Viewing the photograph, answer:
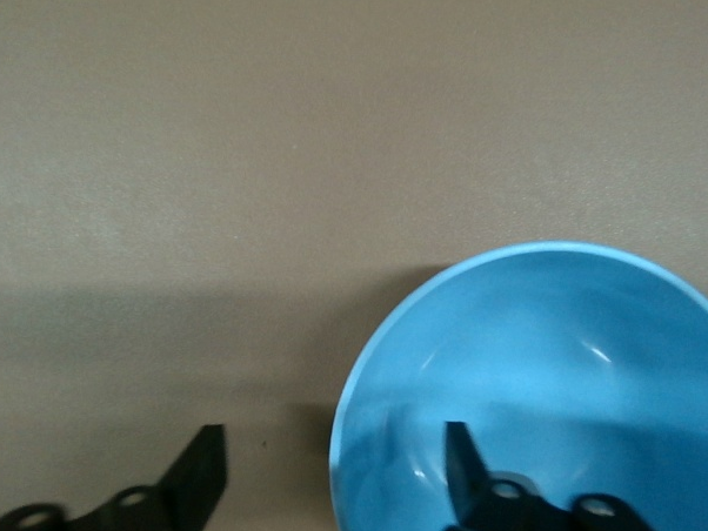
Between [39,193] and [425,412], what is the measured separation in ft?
0.603

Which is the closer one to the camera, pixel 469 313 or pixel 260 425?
pixel 469 313

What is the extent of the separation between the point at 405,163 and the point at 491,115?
0.041m

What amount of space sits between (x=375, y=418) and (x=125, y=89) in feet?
0.553

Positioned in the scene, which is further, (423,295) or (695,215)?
(695,215)

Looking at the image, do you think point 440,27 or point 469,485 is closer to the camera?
point 469,485

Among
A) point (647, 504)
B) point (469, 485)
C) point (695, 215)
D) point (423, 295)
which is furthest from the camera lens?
point (695, 215)

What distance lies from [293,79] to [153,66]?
60 mm

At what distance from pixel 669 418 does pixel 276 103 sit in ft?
0.632

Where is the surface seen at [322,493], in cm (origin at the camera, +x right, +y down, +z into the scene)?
(-1.3, 9.5, 18.9)

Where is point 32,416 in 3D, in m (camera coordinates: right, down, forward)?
(-0.135, 0.063, 0.192)

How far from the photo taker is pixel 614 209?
18.7 centimetres

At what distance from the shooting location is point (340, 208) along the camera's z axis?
19.0 centimetres

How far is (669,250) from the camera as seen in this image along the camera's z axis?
0.186 m

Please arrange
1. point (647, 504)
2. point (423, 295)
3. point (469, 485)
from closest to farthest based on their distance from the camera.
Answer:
point (469, 485) < point (423, 295) < point (647, 504)

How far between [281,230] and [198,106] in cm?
6.3

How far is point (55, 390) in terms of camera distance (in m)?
0.192

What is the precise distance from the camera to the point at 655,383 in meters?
0.161

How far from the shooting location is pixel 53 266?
0.633ft

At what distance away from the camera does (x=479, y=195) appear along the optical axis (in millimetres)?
189

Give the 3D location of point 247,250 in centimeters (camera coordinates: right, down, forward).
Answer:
(-4.4, -0.6, 19.1)

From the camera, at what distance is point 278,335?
19.0 cm

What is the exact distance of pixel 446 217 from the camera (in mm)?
189
